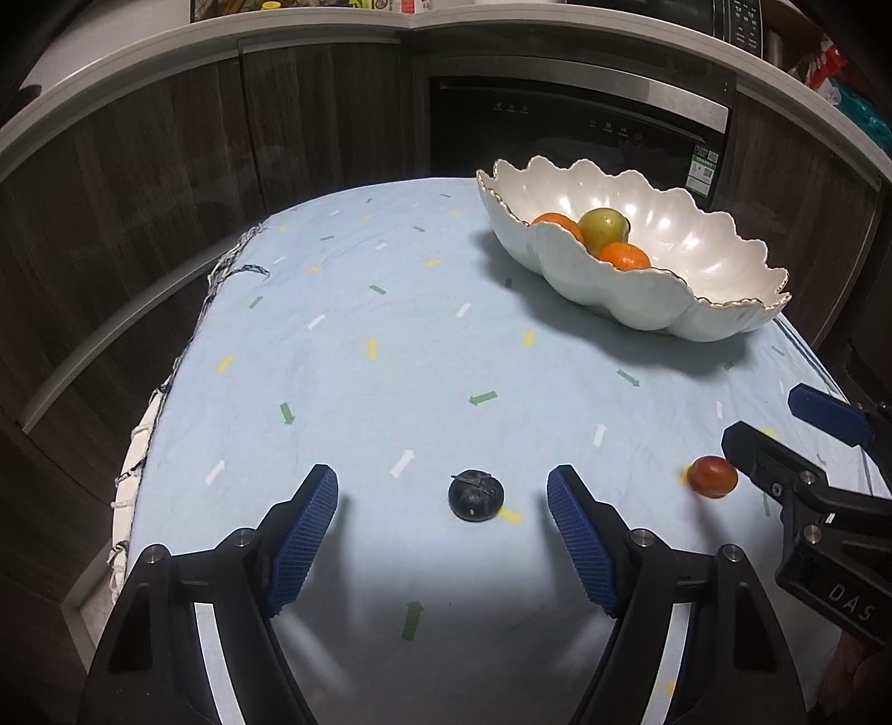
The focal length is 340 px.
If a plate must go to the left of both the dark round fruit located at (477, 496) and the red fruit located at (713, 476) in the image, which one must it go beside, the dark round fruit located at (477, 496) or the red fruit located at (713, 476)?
The dark round fruit
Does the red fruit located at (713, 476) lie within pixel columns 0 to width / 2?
No
